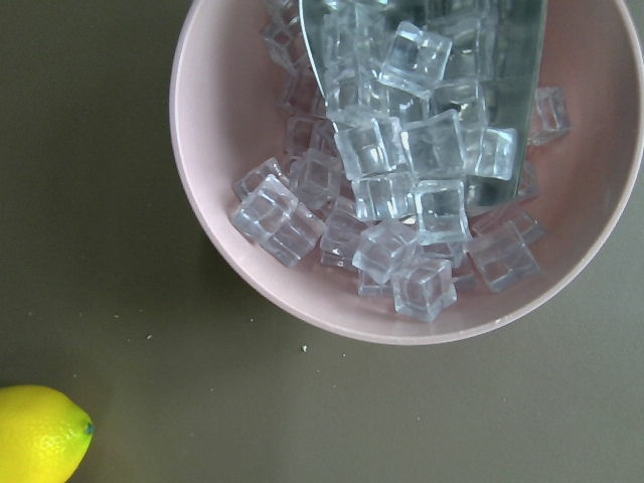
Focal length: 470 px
> From where this photo was taken, how far away is the spot at [223, 248] in inches? Answer in JSON.
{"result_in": 7.8}
> From where this photo was taken, how far away is the spot at [300, 395] in inches? Answer in JSON.
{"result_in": 11.6}
> From where this photo was taken, how far away is the spot at [474, 56] in inches? Answer in JSON.
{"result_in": 8.0}
> From where this photo was taken, how far away is the spot at [412, 469] in inches? Answer in JSON.
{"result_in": 11.6}
> From where this photo was taken, how far away is the spot at [358, 176] in inches? Answer in JSON.
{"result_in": 8.2}
> From where this photo was taken, how far away is the spot at [207, 260] in inches? Answer in JSON.
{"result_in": 11.7}
> How far back from the lens is the spot at [558, 218] in inches? Answer in JSON.
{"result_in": 8.9}
